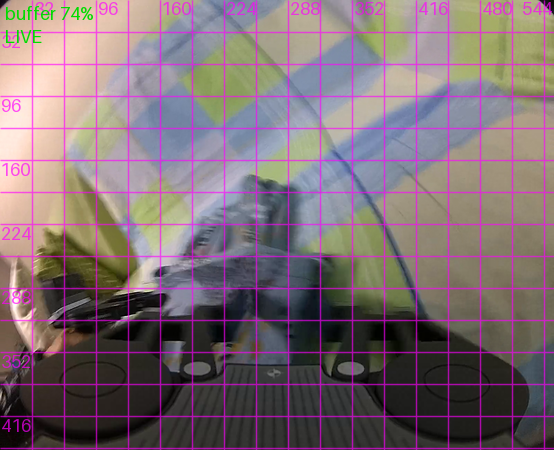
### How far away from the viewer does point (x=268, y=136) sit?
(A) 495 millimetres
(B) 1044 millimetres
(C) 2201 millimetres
A

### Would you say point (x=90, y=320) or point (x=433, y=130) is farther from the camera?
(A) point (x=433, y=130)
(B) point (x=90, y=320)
B

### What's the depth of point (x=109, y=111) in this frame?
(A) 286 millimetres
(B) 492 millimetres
B

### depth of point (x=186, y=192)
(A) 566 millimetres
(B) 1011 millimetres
A

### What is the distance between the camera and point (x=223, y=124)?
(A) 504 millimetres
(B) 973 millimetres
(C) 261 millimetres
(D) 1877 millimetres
A

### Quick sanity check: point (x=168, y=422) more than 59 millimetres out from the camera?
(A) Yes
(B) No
B

